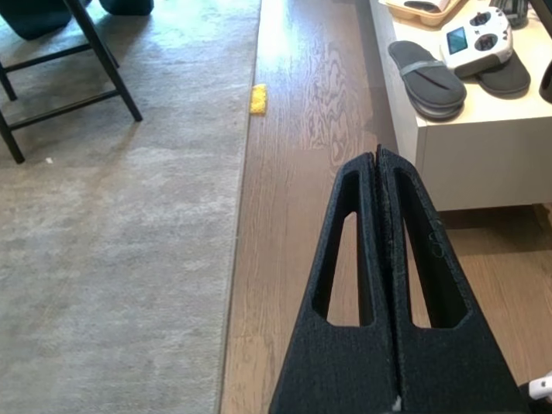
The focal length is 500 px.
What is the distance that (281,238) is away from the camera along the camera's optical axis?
1371 mm

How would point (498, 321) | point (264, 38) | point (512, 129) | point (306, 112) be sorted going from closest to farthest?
point (512, 129) < point (498, 321) < point (306, 112) < point (264, 38)

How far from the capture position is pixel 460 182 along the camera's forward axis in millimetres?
1150

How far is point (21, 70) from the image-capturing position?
206.4cm

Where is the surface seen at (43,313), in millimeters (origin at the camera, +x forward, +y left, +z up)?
(1322, 579, -266)

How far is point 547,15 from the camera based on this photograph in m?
1.275

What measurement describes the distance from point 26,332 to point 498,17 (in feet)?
4.464

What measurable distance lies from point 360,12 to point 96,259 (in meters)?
1.465

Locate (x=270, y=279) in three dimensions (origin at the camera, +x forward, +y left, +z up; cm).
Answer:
(129.2, 1.4, -18.4)

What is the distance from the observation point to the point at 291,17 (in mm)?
2110

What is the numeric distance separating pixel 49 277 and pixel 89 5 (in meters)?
1.493

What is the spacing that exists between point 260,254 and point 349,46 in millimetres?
1013

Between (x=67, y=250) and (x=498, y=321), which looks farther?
(x=67, y=250)

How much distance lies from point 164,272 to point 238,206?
0.276 meters

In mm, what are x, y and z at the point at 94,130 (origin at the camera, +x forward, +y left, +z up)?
(1766, 620, 265)

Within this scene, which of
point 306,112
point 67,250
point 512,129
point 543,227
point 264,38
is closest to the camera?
point 512,129

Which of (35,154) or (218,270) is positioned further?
(35,154)

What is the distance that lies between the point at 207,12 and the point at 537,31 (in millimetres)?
1471

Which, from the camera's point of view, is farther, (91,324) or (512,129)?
(91,324)

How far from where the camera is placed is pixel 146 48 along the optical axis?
2.069 metres

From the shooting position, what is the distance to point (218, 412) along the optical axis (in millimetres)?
1098

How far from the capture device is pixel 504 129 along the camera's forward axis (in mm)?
1019

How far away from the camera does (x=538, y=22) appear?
3.952 ft
